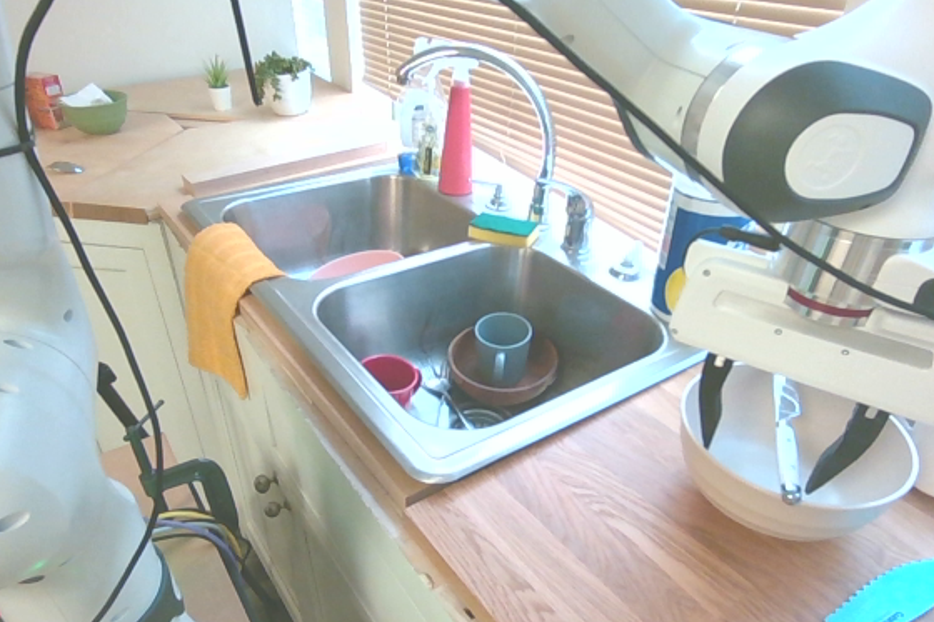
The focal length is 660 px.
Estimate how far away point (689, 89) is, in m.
0.381
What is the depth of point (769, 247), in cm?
46.1
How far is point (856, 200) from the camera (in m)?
0.353
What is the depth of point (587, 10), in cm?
39.2
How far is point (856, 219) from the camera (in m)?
0.390
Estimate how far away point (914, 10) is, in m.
0.333
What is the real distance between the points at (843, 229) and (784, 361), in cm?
11.1
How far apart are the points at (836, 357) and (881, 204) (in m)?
0.117
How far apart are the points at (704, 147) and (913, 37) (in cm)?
10.8
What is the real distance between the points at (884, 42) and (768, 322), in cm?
19.2
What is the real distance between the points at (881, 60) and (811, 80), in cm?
4.4
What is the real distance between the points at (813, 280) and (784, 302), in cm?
4.2
